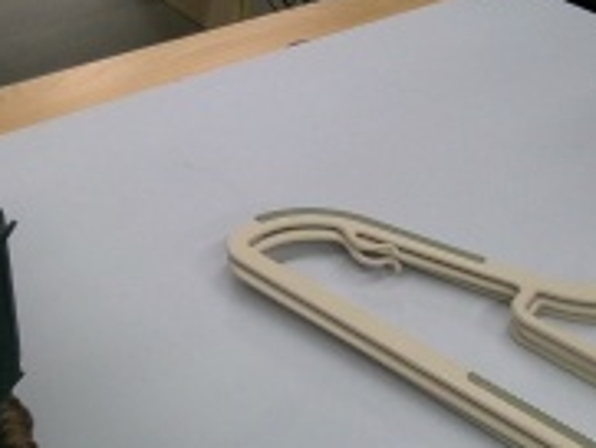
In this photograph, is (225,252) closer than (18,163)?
Yes

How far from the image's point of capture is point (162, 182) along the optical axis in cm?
42.8

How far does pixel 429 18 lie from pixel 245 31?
0.17 m

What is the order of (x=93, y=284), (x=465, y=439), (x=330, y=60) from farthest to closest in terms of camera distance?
(x=330, y=60)
(x=93, y=284)
(x=465, y=439)

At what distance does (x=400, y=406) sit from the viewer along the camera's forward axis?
0.32m

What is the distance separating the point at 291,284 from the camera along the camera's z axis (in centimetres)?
35.3

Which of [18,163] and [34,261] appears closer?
[34,261]

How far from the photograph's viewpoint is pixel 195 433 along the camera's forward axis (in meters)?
0.30

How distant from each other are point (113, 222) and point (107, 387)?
11.4 cm

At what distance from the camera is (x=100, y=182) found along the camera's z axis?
1.392 feet

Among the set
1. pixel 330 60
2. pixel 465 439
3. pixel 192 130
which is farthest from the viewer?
pixel 330 60

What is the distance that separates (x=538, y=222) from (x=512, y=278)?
0.07 metres

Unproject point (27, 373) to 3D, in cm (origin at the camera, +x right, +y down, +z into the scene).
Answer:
(-12.0, 6.6, 31.3)

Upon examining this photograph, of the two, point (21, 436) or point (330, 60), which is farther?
point (330, 60)

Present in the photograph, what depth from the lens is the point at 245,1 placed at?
1821 millimetres

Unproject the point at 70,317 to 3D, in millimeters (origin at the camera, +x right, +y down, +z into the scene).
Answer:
(-110, 45, 341)

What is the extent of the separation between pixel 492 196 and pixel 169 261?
0.20 meters

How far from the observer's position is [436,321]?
357 millimetres

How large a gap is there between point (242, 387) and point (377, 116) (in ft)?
0.82

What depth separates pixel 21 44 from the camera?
71.38 inches

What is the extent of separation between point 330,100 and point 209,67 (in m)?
0.12

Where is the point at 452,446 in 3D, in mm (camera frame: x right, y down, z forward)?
(64, 92, 303)

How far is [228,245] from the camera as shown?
37.0 centimetres
